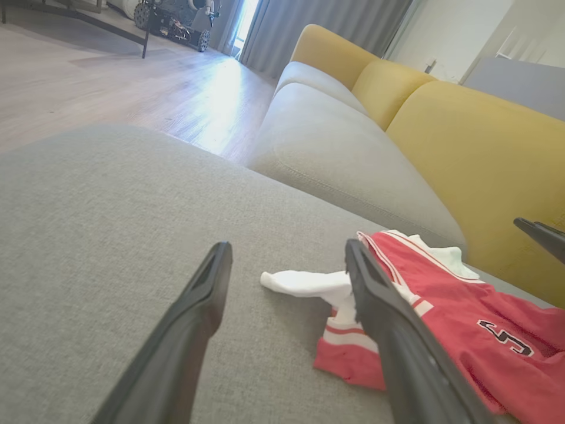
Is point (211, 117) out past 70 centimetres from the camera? yes
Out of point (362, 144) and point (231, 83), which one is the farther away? point (231, 83)
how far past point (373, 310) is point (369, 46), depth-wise 319 centimetres
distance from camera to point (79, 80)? 127 centimetres
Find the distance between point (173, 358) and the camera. 6 centimetres
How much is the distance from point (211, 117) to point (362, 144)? 99 centimetres
